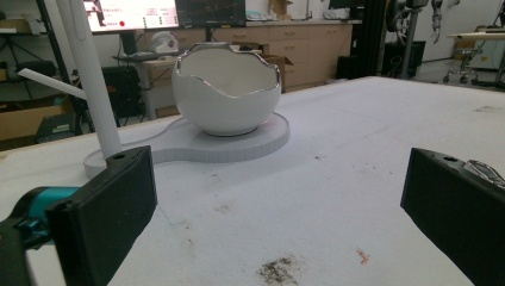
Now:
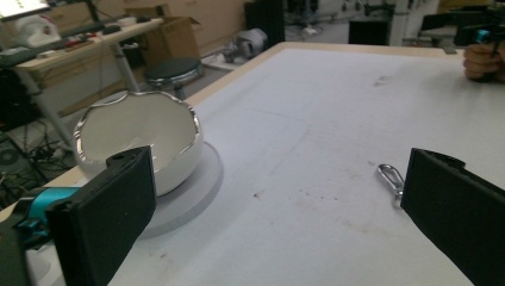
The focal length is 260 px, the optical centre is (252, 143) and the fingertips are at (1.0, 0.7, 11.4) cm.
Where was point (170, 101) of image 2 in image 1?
[259, 62]
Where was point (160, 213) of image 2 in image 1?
[221, 146]
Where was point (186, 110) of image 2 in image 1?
[270, 70]
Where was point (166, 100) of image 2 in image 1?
[255, 60]
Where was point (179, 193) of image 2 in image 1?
[242, 138]
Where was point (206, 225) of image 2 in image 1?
[261, 166]
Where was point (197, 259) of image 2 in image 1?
[244, 184]
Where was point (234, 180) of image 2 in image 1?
[298, 144]
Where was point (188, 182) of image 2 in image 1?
[252, 134]
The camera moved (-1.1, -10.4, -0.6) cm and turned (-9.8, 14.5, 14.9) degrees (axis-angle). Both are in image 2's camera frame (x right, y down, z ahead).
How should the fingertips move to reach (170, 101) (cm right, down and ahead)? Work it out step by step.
Same point in image 1: (259, 62)
Lens distortion: small
With the camera's turn undone = (259, 62) rotated by (9.8, -14.5, -14.9) degrees = (161, 16)
Parallax in y = 16 − 101 = -85 px
Pixels from centre = 16 − 143 = -127 px
Depth = (focal length × move down − pixels from centre × move ahead) ÷ parallax = (260 × (-10.4) − (-127) × (-0.6)) ÷ (-85) = (-2704 − 76.2) ÷ (-85) = -2780.2 ÷ (-85) = 32.7 cm
Right of the camera = (x − centre x) × depth ÷ focal length = (170 − 252) × 32.7 ÷ 260 = -10.3 cm
Down from the camera = (y − centre y) × depth ÷ focal length = (101 − 143) × 32.7 ÷ 260 = -5.3 cm
From the fingertips = (right, down, depth) − fingertips = (-10.3, -5.3, 32.7) − (1.0, 0.7, 11.4) = (-11.3, -6.0, 21.3) cm
Between the fingers? no
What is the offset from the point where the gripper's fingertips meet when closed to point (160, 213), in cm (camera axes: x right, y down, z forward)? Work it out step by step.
Same point in image 1: (221, 146)
Lens distortion: small
With the camera's turn undone = (221, 146) rotated by (9.8, -14.5, -14.9) degrees = (147, 118)
Parallax in y = 118 − 213 = -95 px
Pixels from centre = 118 − 143 = -25 px
Depth = (focal length × move down − pixels from centre × move ahead) ÷ parallax = (260 × (-10.4) − (-25) × (-0.6)) ÷ (-95) = (-2704 − 15) ÷ (-95) = -2719 ÷ (-95) = 28.6 cm
Right of the camera ≈ -10.3 cm
Down from the camera ≈ 7.8 cm
From the fingertips = (right, down, depth) − fingertips = (-10.3, 7.8, 28.6) − (1.0, 0.7, 11.4) = (-11.3, 7.1, 17.2) cm
Between the fingers? no
